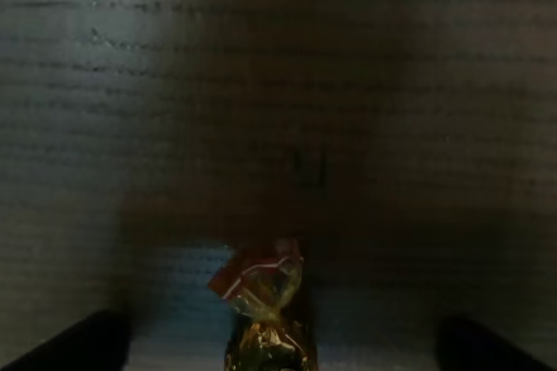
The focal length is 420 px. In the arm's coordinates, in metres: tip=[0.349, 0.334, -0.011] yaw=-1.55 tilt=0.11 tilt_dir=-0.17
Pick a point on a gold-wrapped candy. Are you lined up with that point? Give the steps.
Gold-wrapped candy: pixel (266, 339)
Where the gripper would land: (287, 313)
Gap right in the picture ≈ -0.004 m
Gap up in the picture ≈ 0.008 m (as if seen from straight overhead; perspective puts the point's pixel below the landing spot)
Picture right, in the arm's axes = (cos(yaw), sin(yaw)) = (cos(-1.55), sin(-1.55)) = (0.021, -1.000)
Picture up, in the arm's axes = (-sin(yaw), cos(yaw)) = (1.000, 0.021)
Move = gap right · picture right + gap up · picture up = -0.004 · (0.021, -1.000) + 0.008 · (1.000, 0.021) = (0.008, 0.004) m
New position = tip + move = (0.349, 0.334) + (0.008, 0.004) = (0.357, 0.338) m
Distance to move = √(0.008² + 0.004²) = 0.009 m
Lined up (within 0.02 m)? 0.009 < 0.02, so yes
